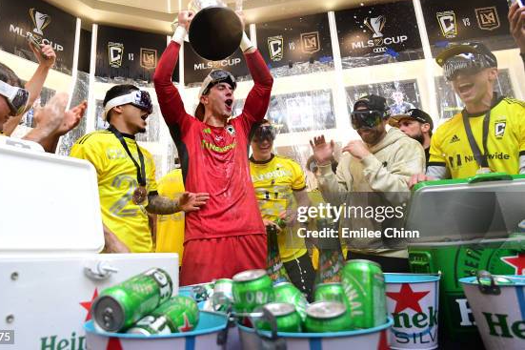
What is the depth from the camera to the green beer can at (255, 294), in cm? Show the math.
Edges: (250, 270), (250, 312)
Real size parallel to the image plane ≈ 5.6 cm
Apparent size = 312 − 270 = 42 px
Focal length ≈ 370 px
Depth = focal length × real size / apparent size = 370 × 5.6 / 42 = 49.3 cm
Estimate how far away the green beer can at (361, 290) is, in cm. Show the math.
Edges: (360, 259), (367, 328)
Real size parallel to the image plane ≈ 8.8 cm
Apparent size = √((367 − 360)² + (328 − 259)²) = 69 px
Depth = focal length × real size / apparent size = 370 × 8.8 / 69 = 47.2 cm
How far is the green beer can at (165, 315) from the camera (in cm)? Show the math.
Edges: (126, 330), (198, 322)
Real size parallel to the image plane ≈ 9.3 cm
Apparent size = √((198 − 126)² + (330 − 322)²) = 72 px
Depth = focal length × real size / apparent size = 370 × 9.3 / 72 = 47.8 cm
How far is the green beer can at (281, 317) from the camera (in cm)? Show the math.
Edges: (254, 320), (302, 322)
Real size parallel to the image plane ≈ 5.5 cm
Apparent size = √((302 − 254)² + (322 − 320)²) = 48 px
Depth = focal length × real size / apparent size = 370 × 5.5 / 48 = 42.4 cm
